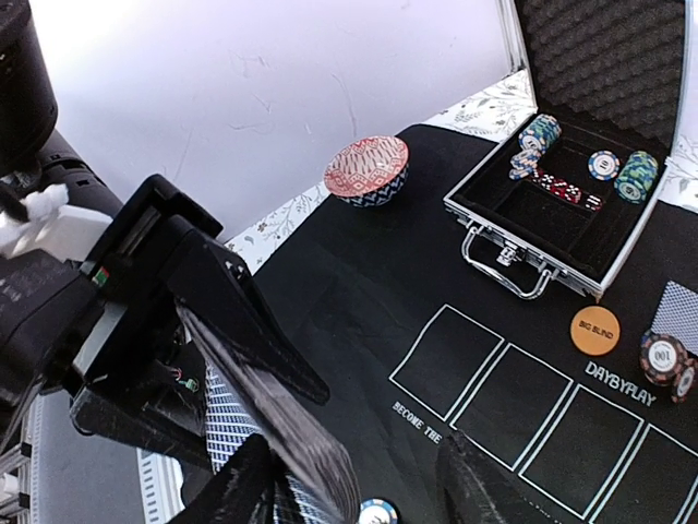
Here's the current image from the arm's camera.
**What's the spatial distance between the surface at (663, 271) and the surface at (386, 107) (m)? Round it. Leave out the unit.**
0.50

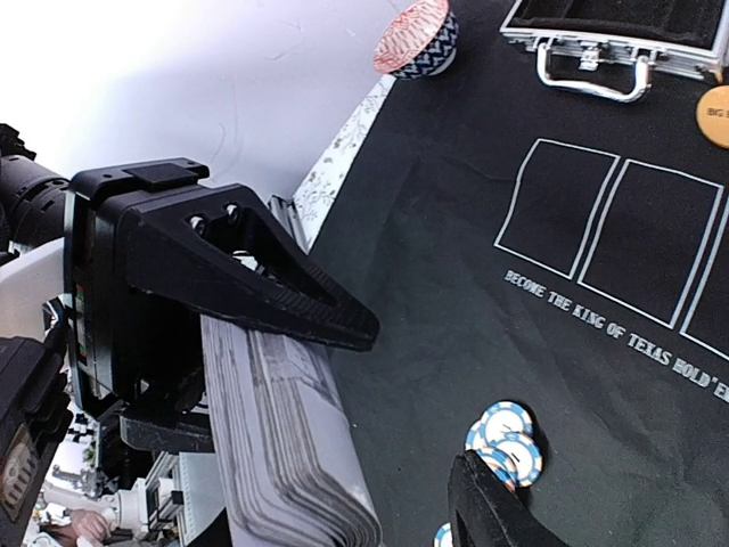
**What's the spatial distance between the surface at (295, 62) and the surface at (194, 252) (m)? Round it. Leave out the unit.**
0.52

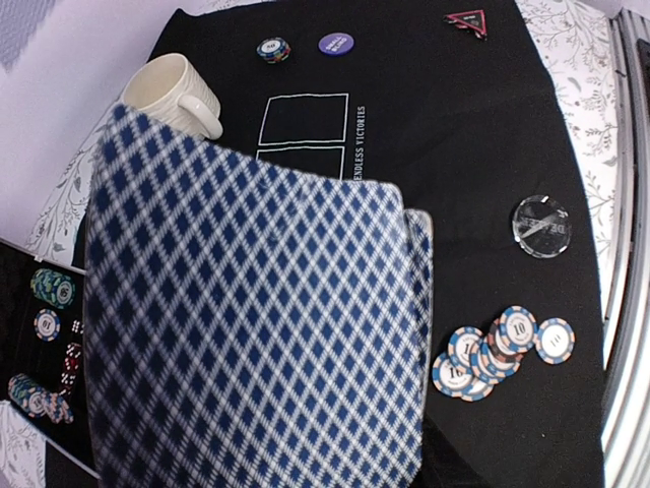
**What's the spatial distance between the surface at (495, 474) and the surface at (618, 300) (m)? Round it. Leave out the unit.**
0.20

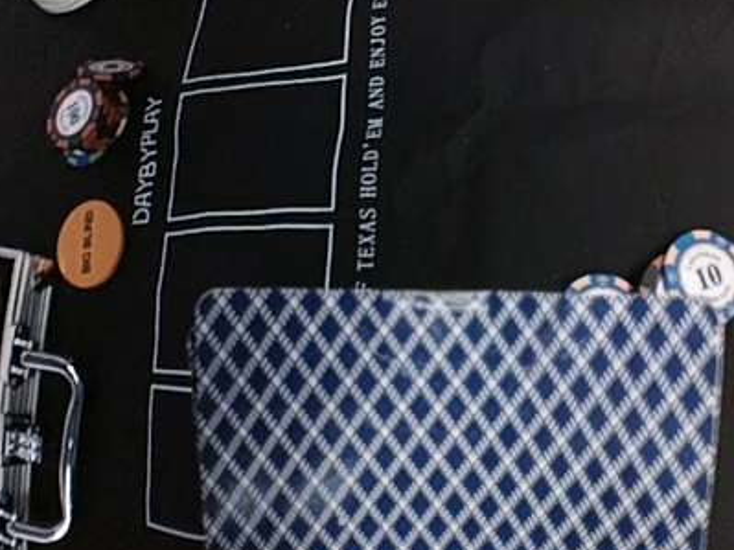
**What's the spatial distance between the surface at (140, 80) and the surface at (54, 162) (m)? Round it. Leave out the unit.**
0.08

